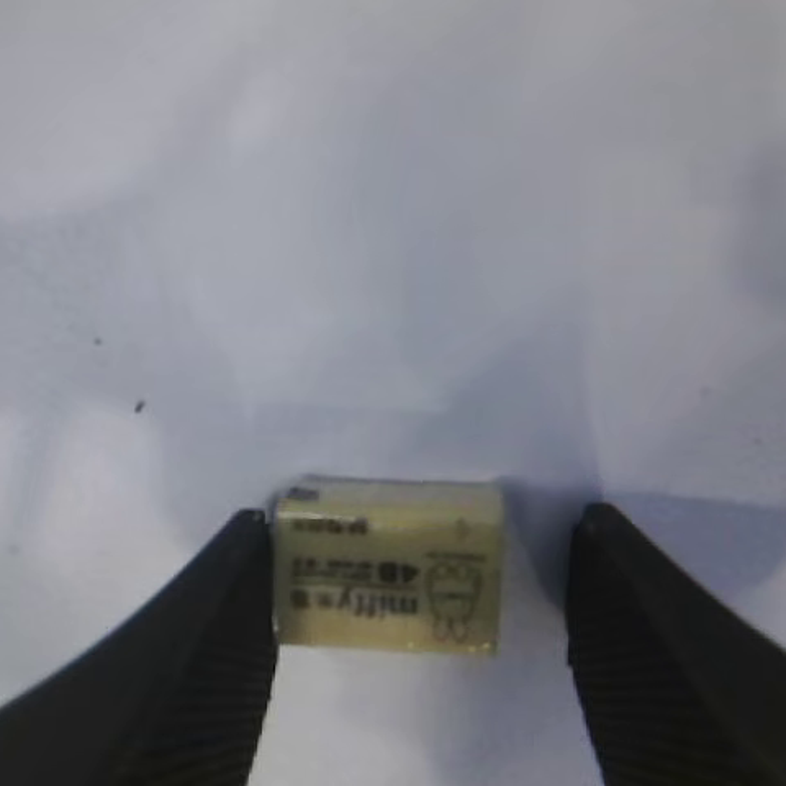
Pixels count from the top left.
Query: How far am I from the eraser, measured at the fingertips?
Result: Estimated at 0.011 meters.
